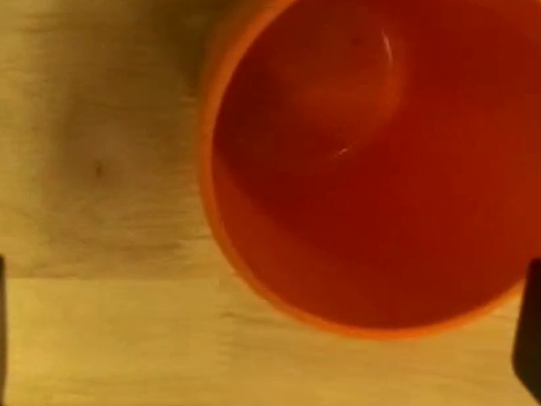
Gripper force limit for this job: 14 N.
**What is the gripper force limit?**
14 N

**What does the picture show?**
A close view from above of an orange cup-like container on a light wooden surface, with dark gripper parts at the edges.

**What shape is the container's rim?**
Round

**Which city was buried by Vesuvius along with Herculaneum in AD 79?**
Pompeii was buried by the eruption of Vesuvius in AD 79.

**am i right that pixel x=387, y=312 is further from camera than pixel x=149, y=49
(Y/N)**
N

